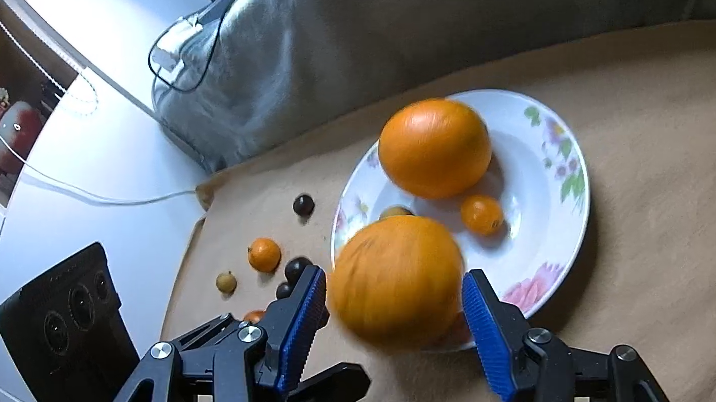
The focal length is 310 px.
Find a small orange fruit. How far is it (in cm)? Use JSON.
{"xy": [482, 213], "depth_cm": 17.8}
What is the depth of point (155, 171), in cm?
45.3
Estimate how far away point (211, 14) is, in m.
0.34
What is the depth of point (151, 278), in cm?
42.1
